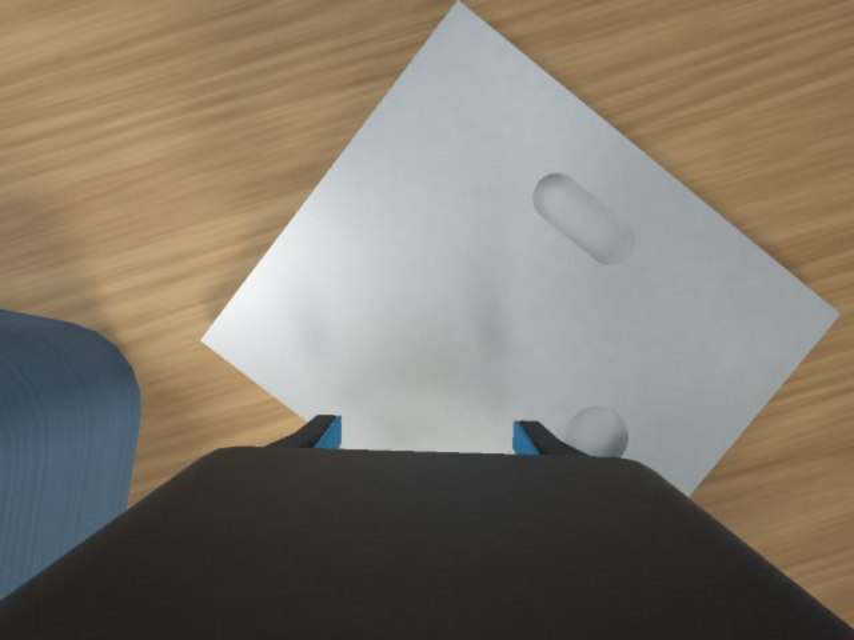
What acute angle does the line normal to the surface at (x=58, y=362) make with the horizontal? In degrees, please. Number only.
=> 0
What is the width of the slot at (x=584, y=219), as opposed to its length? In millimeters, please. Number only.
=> 20
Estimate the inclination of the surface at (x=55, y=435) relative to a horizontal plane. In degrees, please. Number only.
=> 90
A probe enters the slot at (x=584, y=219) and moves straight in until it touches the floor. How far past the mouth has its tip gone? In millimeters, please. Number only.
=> 5
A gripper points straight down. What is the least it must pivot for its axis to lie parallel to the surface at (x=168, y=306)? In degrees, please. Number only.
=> 90
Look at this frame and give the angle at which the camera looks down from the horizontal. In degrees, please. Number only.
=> 87
